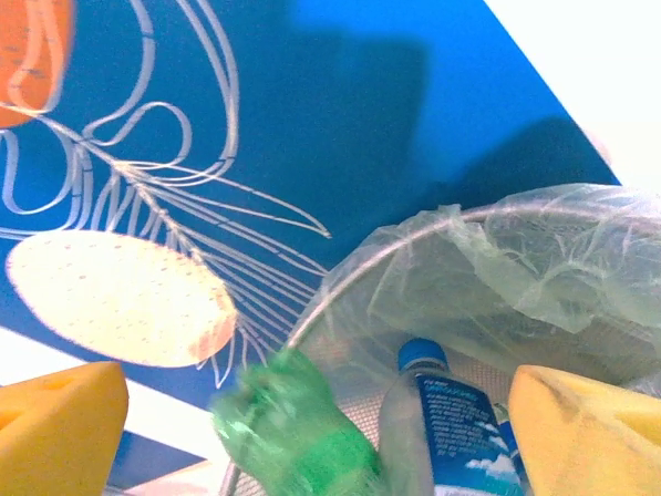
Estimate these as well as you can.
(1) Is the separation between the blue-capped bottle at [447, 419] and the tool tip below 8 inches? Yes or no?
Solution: Yes.
